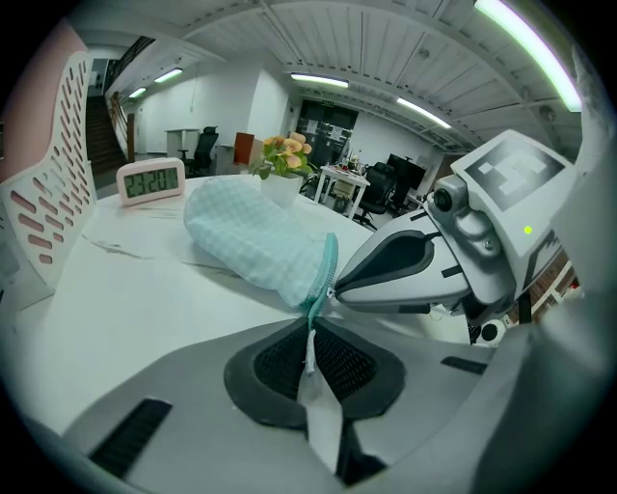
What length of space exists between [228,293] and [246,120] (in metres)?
3.368

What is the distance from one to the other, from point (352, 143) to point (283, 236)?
465.7cm

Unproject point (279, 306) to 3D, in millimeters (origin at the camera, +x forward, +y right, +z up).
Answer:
(125, -27, -55)

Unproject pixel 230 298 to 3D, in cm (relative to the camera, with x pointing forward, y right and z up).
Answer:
(11.6, -6.9, -4.7)

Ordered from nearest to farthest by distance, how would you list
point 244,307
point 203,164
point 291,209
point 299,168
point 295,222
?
point 244,307 → point 295,222 → point 299,168 → point 291,209 → point 203,164

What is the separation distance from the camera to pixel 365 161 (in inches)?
145.31

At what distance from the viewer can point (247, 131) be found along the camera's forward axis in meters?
2.257

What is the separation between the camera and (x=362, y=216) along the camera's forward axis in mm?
2246

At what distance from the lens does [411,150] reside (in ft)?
10.561

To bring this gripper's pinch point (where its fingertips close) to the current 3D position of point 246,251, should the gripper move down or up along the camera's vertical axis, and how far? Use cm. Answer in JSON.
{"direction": "up", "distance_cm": 4.9}

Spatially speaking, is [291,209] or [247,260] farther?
[291,209]

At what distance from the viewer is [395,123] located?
3.016 m

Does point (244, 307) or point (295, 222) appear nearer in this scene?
point (244, 307)

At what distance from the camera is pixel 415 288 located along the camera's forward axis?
0.084 m

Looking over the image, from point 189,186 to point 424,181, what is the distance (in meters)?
5.172

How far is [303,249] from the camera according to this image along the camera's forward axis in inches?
6.48

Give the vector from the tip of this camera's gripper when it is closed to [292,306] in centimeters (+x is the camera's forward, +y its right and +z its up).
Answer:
(1.9, -2.3, -0.3)

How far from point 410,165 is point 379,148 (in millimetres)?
990

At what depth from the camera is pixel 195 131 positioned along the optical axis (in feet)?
6.834

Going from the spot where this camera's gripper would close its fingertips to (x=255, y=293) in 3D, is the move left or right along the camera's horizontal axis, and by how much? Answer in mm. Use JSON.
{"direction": "left", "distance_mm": 58}

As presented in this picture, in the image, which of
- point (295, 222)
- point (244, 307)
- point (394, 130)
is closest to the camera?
point (244, 307)

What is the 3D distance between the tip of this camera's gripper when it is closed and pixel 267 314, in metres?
0.044

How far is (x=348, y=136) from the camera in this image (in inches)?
139.75

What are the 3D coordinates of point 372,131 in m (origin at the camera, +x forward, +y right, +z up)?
(3.279, 1.789, 3.226)

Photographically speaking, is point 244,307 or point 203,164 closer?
point 244,307

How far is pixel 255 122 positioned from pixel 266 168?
330.1 centimetres

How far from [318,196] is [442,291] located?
179.9cm
